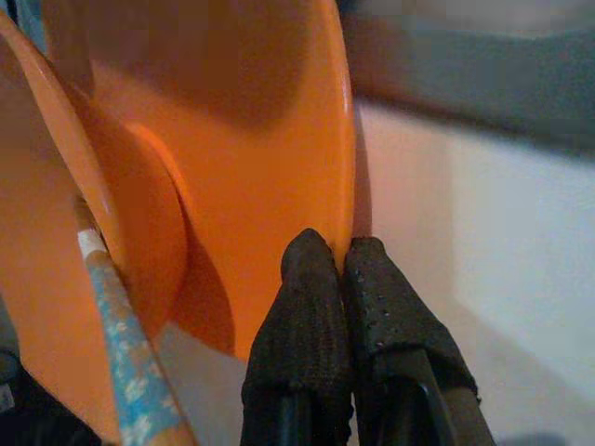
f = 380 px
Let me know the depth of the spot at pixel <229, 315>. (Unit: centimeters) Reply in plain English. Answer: Relative to the camera, the spot at pixel <229, 315> sits at a depth of 14.0 cm.
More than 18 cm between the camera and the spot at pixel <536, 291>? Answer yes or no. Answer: No.
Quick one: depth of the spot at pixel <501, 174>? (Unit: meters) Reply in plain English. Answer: From the lens, the spot at pixel <501, 174> is about 0.085 m away.
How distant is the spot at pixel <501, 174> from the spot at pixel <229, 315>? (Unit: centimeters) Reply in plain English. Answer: The spot at pixel <229, 315> and the spot at pixel <501, 174> are 10.2 cm apart.
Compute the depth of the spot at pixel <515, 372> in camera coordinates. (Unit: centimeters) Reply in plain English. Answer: In this image, the depth of the spot at pixel <515, 372> is roughly 9.1 cm.
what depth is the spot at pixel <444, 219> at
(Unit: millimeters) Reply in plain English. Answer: Along the camera's viewing axis, the spot at pixel <444, 219> is 95 mm out.
